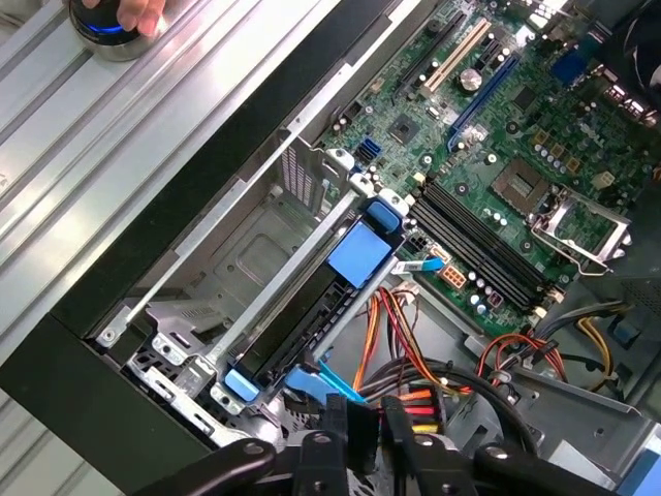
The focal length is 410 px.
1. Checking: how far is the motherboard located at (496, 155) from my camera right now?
37.0 cm.
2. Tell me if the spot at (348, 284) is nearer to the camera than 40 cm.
Yes.
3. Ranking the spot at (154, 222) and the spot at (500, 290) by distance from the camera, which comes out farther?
The spot at (500, 290).
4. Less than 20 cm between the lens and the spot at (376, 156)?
No.
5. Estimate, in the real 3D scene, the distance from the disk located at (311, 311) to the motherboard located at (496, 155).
25.9 cm.
